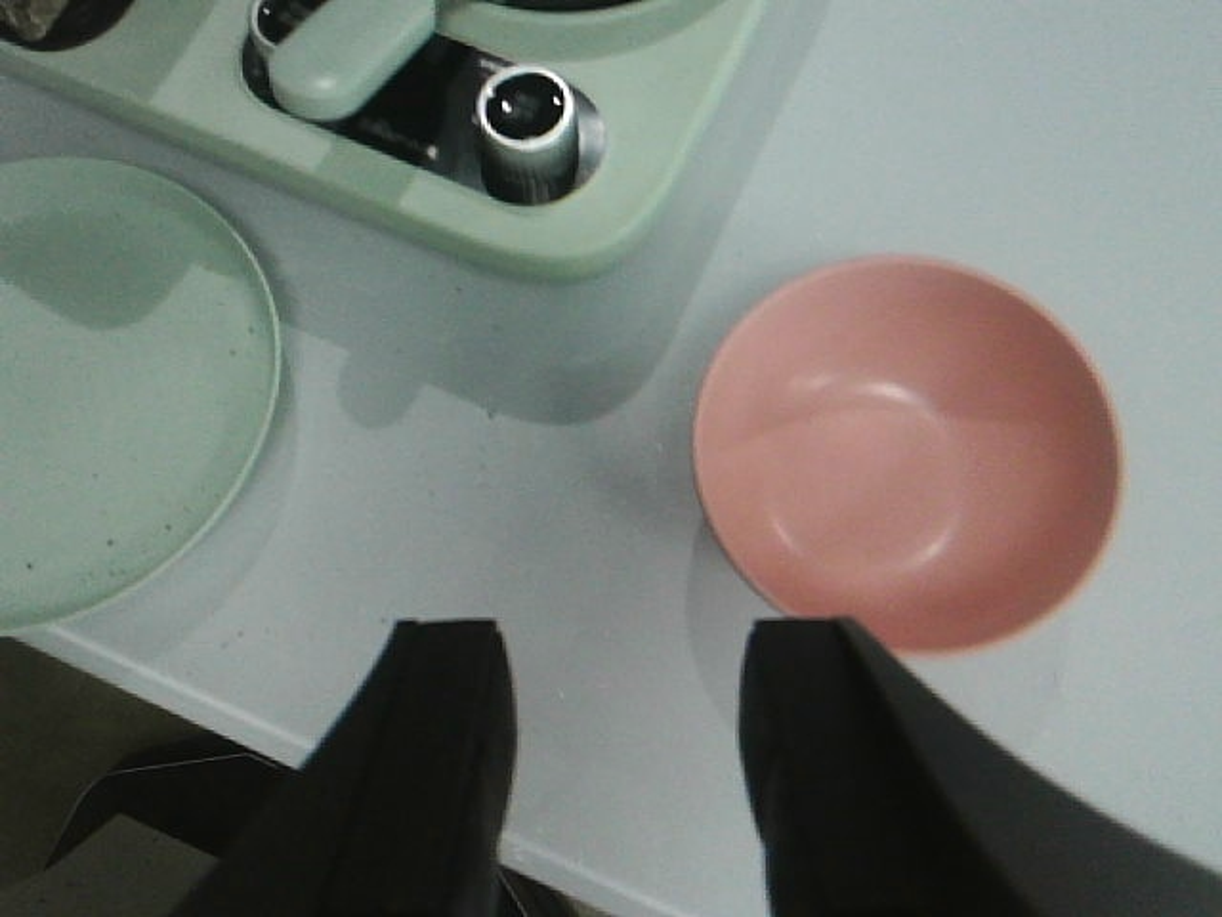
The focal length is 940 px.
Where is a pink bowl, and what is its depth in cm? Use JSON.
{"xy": [905, 447], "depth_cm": 34.3}
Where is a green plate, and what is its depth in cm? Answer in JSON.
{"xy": [138, 310], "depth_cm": 37.0}
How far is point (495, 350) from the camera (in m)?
0.372
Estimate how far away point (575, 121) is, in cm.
31.6
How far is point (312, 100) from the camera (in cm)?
28.7
